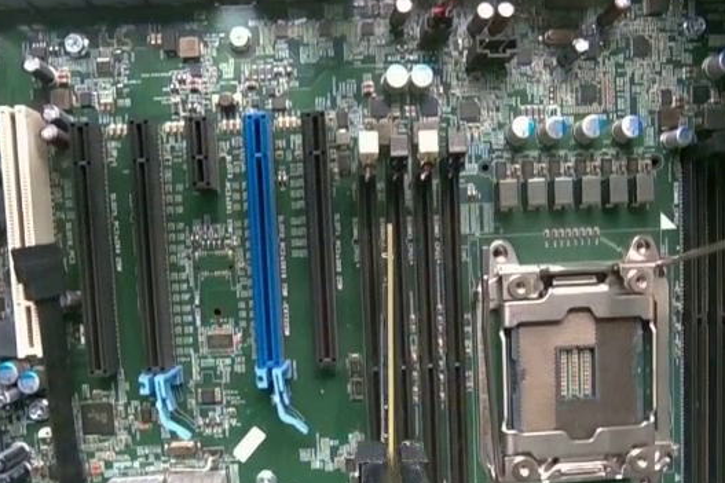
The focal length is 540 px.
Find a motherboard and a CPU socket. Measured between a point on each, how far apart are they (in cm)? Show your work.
Motherboard: pixel (377, 216), depth ≈ 20.0 cm
CPU socket: pixel (575, 409), depth ≈ 20.6 cm
Difference across the image ≈ 10.5 cm
Depth difference = 20.6 - 20.0 = 0.6 cm
Distance = √(difference across the image² + depth difference²) = √(10.5² + 0.6²) = 10.5 cm
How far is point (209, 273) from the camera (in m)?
0.20
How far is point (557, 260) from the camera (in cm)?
20.5
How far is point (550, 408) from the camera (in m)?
0.20
